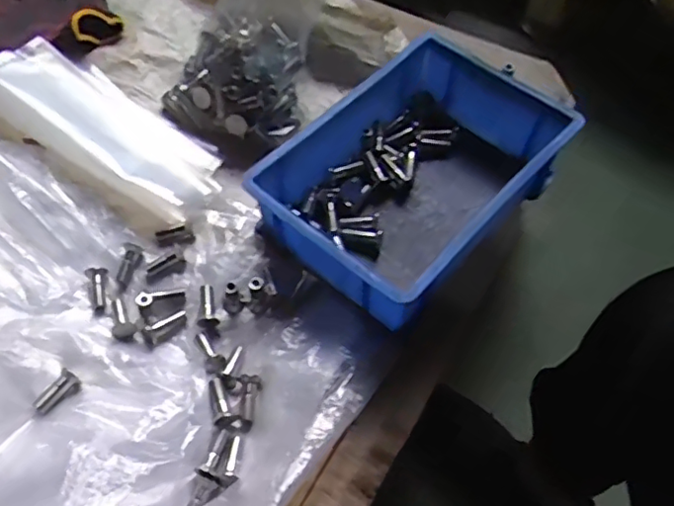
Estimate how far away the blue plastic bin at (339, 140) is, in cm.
50.4
